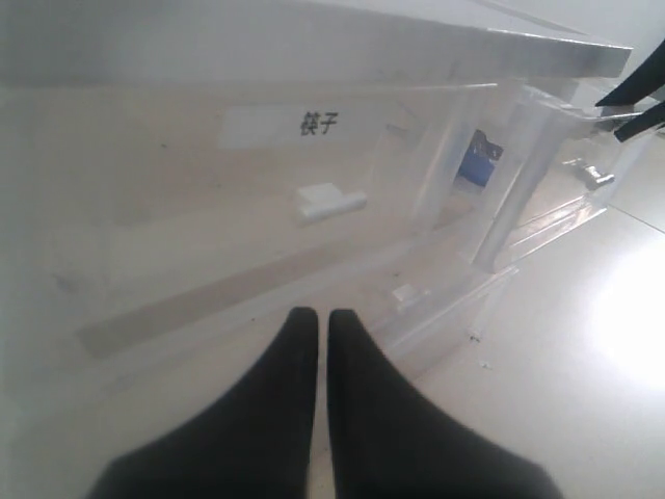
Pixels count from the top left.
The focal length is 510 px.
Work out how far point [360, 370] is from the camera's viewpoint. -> 3.4 inches
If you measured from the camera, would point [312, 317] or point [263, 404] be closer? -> point [263, 404]
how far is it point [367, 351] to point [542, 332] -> 13.9 inches
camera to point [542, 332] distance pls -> 15.9 inches
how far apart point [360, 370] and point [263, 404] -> 0.7 inches
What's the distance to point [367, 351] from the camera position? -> 3.7 inches
